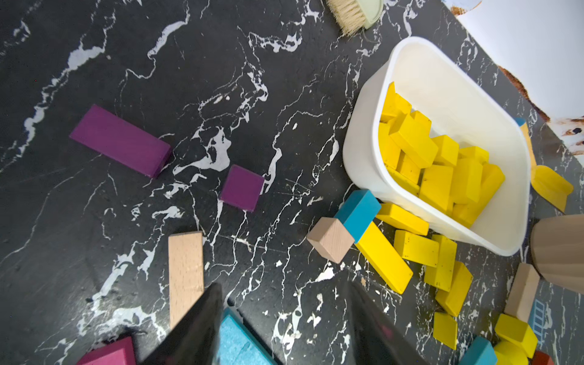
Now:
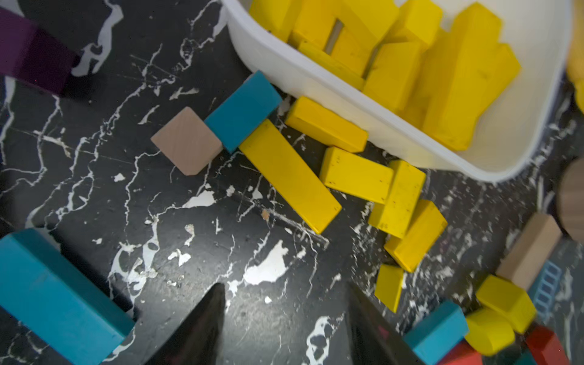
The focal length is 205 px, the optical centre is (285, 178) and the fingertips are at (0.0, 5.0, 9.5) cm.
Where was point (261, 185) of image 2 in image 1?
[360, 259]
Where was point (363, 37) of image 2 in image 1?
[419, 162]
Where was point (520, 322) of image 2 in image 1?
[530, 350]
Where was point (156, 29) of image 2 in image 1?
[299, 161]
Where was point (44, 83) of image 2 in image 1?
[244, 204]
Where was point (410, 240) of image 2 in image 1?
[454, 293]
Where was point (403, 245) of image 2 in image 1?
[450, 297]
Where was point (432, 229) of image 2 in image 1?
[465, 283]
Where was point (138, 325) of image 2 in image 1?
out of view
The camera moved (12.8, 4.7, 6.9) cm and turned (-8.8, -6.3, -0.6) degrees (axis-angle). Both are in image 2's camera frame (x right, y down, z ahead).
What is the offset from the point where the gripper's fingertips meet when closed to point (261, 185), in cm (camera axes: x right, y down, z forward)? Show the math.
In image 1: (360, 259)
Lens distortion: small
With the camera's turn undone = (360, 259) rotated by (8.8, 6.3, 0.6) degrees = (382, 228)
Disparity in x = 382 - 261 = 121 px
Pixels from centre = 382 - 285 = 97 px
Depth = (focal length × move right - pixels from centre × move ahead) / disparity = (205 × 12.8 - 97 × 6.9) / 121 = (2624 - 669.3) / 121 = 1954.7 / 121 = 16.2 cm
Right of the camera = (x - centre x) × depth / focal length = (261 - 285) × 16.2 / 205 = -1.9 cm
Down from the camera = (y - centre y) × depth / focal length = (185 - 178) × 16.2 / 205 = 0.6 cm
From the fingertips = (right, down, depth) - fingertips = (-1.9, 0.6, 16.2) - (0.0, 5.0, 9.5) = (-1.9, -4.4, 6.7) cm
Between the fingers? no
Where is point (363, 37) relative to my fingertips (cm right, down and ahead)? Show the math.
In image 1: (419, 162)
Lens distortion: small
With the camera's turn undone = (419, 162) rotated by (8.8, 6.3, 0.6) degrees = (458, 129)
Disparity in x = 458 - 363 = 95 px
Pixels from centre = 458 - 285 = 173 px
Depth = (focal length × move right - pixels from centre × move ahead) / disparity = (205 × 12.8 - 173 × 6.9) / 95 = (2624 - 1193.7) / 95 = 1430.3 / 95 = 15.1 cm
Right of the camera ≈ 5.8 cm
Down from the camera ≈ -9.8 cm
From the fingertips = (right, down, depth) - fingertips = (5.8, -9.8, 15.1) - (0.0, 5.0, 9.5) = (5.8, -14.8, 5.6) cm
Between the fingers? no
